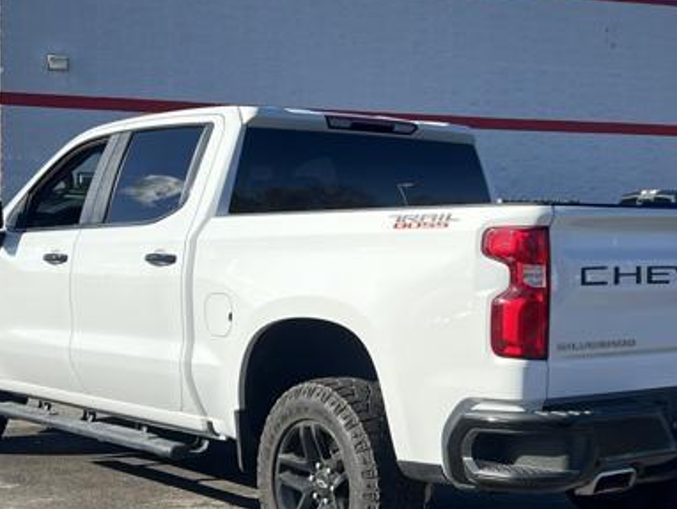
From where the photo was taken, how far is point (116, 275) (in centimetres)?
572

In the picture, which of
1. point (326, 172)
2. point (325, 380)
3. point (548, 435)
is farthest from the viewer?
point (326, 172)

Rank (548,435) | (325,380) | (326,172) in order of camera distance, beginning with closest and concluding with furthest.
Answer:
(548,435)
(325,380)
(326,172)

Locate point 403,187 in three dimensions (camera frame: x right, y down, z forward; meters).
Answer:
(0.35, -0.36, 6.04)

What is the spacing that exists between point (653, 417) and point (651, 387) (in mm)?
211

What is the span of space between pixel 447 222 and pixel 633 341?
86 cm

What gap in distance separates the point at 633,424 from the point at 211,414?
2.06 metres

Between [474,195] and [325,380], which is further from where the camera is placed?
[474,195]

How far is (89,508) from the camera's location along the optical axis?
6.07 m

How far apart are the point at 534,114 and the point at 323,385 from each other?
61.3ft

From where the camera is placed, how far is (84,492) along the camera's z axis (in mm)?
6433

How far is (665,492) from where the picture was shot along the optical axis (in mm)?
5575

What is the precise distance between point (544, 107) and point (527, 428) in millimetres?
19399

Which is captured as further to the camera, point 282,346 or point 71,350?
point 71,350

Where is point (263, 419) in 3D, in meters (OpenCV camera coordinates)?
(-0.35, 0.77, 5.20)

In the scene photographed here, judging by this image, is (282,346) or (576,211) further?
(282,346)

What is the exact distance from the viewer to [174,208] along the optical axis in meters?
5.53

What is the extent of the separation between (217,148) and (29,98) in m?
14.8

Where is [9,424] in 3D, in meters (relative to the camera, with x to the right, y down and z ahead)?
(-2.51, 1.31, 8.62)

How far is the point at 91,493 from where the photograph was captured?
639 cm

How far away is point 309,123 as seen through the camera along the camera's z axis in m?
5.74

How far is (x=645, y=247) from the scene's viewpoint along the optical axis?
423cm

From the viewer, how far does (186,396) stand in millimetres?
5305
